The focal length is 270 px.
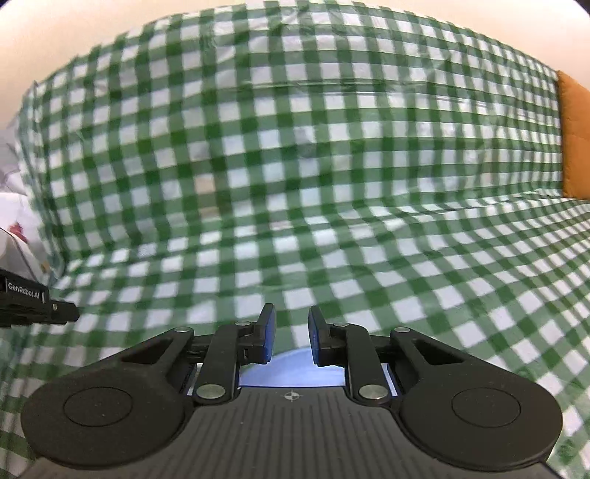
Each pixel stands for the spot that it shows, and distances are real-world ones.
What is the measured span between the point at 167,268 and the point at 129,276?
6.9 centimetres

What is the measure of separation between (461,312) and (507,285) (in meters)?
0.099

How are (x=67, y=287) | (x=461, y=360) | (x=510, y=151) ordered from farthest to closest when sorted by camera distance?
(x=510, y=151)
(x=67, y=287)
(x=461, y=360)

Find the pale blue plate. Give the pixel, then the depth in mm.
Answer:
(291, 370), 240 mm

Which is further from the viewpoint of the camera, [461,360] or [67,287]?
[67,287]

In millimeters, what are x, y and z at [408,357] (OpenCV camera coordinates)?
(35, 34, 73)

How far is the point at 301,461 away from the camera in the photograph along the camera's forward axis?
1.47 inches

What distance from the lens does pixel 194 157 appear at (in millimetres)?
430

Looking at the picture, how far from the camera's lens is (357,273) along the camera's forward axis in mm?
360

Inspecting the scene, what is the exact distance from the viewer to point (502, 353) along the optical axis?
8.98 inches

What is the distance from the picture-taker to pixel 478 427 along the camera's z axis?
0.122ft

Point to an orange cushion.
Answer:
(575,140)

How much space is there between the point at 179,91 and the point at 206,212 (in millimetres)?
222

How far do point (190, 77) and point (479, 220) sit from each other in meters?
0.586

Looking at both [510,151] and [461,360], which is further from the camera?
[510,151]

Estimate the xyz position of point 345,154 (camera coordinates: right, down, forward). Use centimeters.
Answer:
(9.6, -16.3, 46.6)

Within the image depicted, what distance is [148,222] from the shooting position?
452 mm

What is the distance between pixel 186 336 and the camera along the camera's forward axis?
8.8 centimetres

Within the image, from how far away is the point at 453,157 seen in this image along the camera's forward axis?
19.11 inches
